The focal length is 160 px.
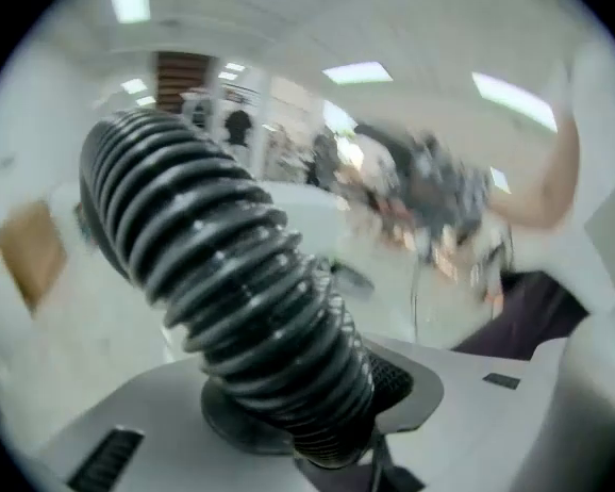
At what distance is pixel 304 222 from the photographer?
156.5 centimetres

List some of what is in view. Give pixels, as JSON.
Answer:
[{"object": "ribbed black hose", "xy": [235, 289]}]

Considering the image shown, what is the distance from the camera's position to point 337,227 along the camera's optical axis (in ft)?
6.465

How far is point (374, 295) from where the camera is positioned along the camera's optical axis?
5.025 ft

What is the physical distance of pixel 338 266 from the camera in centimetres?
148.8

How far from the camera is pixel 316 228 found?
1.726 meters

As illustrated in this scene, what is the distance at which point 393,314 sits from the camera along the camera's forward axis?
53.59 inches

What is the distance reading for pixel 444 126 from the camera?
8.201ft

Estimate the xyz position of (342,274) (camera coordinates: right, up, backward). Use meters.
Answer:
(0.318, -0.261, -1.449)

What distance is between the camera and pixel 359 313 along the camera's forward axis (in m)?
1.265
